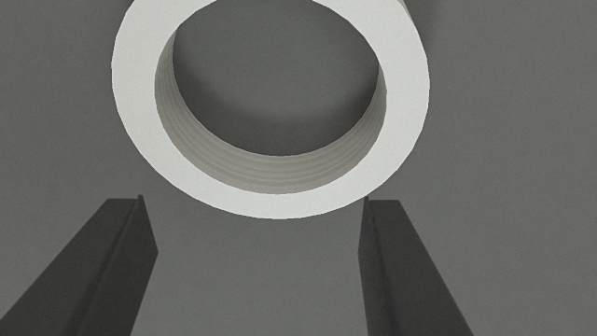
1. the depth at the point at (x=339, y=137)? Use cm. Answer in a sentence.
In this image, the depth of the point at (x=339, y=137) is roughly 18.4 centimeters.
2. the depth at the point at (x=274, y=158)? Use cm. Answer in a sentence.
In this image, the depth of the point at (x=274, y=158) is roughly 18.9 centimeters.
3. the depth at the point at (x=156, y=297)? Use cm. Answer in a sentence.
In this image, the depth of the point at (x=156, y=297) is roughly 25.7 centimeters.
